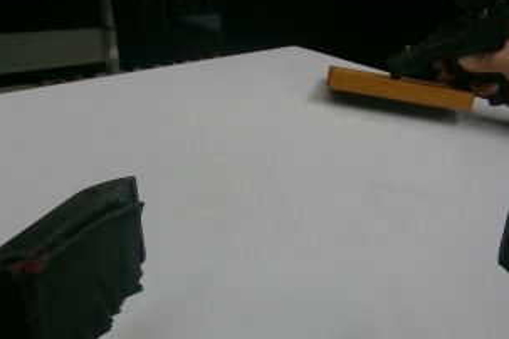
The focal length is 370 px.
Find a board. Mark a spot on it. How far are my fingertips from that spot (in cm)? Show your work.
Where the fingertips would meet: pixel (320, 200), depth ≈ 11.2 cm
Board: pixel (397, 88), depth ≈ 42.5 cm
Forward = object depth - fingertip depth = 42.5 - 11.2 = 31.3 cm
Right of the fingertips ≈ 12.0 cm
Down from the fingertips ≈ -11.3 cm
Distance = √(forward² + right² + down²) = √(31.3² + 12.0² + (-11.3)²) = 35.4 cm
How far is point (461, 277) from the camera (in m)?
0.21
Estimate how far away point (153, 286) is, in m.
0.18
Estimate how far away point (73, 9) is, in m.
1.44
